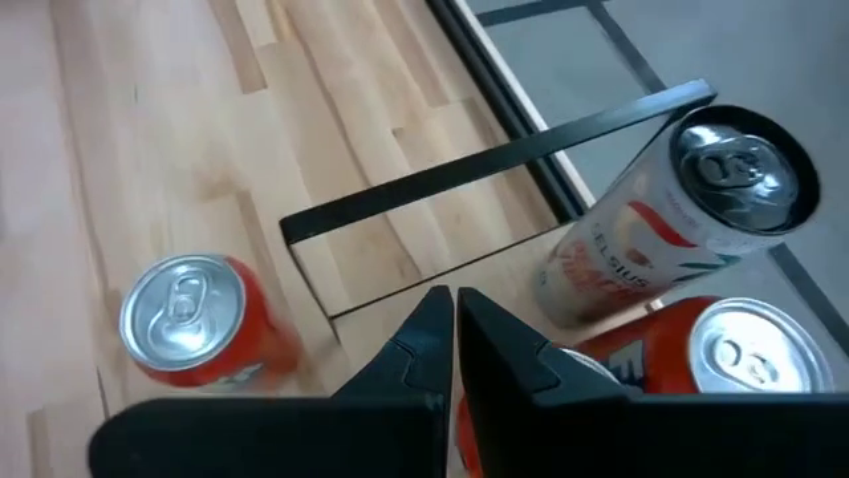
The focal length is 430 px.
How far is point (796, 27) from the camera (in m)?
1.78
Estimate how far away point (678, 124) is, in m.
0.16
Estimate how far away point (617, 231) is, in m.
0.19
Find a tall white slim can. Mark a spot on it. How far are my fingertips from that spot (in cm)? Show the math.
Where the fingertips would meet: at (463, 309), depth ≈ 10.9 cm
Tall white slim can: at (671, 219), depth ≈ 15.6 cm
Ahead = object depth − fingertip depth = 15.6 − 10.9 = 4.7 cm
Right of the fingertips ≈ 8.0 cm
Down from the fingertips ≈ -2.4 cm
Straight-line distance = √(ahead² + right² + down²) = √(4.7² + 8.0² + (-2.4)²) = 9.6 cm
